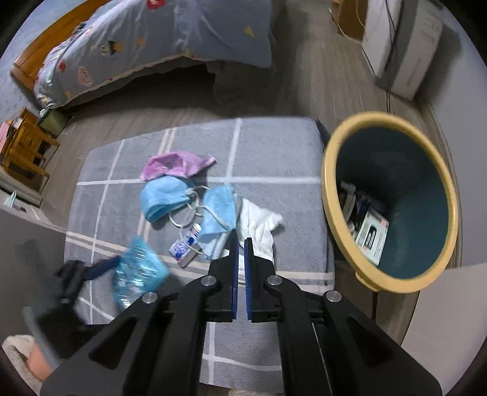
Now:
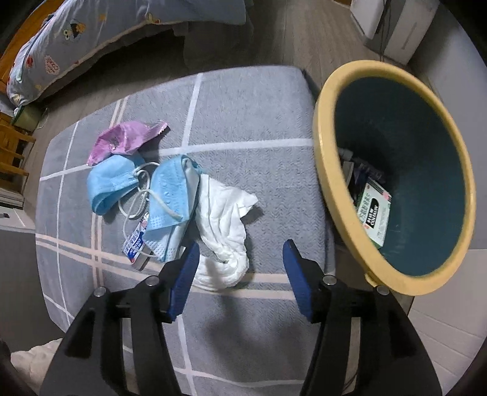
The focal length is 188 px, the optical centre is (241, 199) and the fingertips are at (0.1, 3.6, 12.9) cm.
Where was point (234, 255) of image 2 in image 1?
[264, 256]
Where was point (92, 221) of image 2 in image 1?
[138, 227]
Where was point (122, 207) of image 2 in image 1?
[172, 217]
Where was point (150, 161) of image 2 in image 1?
[201, 185]
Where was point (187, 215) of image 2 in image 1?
[234, 226]
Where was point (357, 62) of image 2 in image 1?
[359, 115]
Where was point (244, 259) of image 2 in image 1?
[271, 259]
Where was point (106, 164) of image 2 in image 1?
[161, 182]
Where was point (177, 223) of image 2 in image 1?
[225, 231]
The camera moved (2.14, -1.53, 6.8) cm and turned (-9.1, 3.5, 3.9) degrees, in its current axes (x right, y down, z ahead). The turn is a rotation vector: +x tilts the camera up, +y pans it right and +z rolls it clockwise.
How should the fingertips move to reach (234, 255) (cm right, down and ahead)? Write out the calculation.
Match in image 1: (264, 256)
Lens distortion: small
Without the rotation = (264, 256) rotated by (9.1, -3.5, -3.9) degrees = (255, 223)
Shift in y = 223 - 255 = -32 px
Pixels from centre = 223 - 199 = 24 px
Depth = (focal length * move down - pixels from centre * move ahead) / shift = (188 * (-1.53) - 24 * 6.8) / (-32) = (-287.64 - 163.2) / (-32) = -450.84 / (-32) = 14.1 cm
Right of the camera = (x - centre x) * depth / focal length = (234 - 241) * 14.1 / 188 = -0.5 cm
Down from the camera = (y - centre y) * depth / focal length = (255 - 199) * 14.1 / 188 = 4.2 cm
Offset = (right, down, depth) - fingertips = (-0.5, 4.2, 14.1) - (0.1, 3.6, 12.9) = (-0.6, 0.6, 1.2) cm
Would closing now pinch that exact spot? maybe
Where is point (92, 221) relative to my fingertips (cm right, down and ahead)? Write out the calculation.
Match in image 1: (138, 227)
Lens distortion: too large to triangulate
Depth by eye ~ 18.8 cm
Right of the camera ~ -19.5 cm
Down from the camera ~ 2.9 cm
Offset = (right, down, depth) - fingertips = (-19.5, 2.9, 18.8) - (0.1, 3.6, 12.9) = (-19.6, -0.7, 5.9) cm
Would closing now pinch that exact spot? no
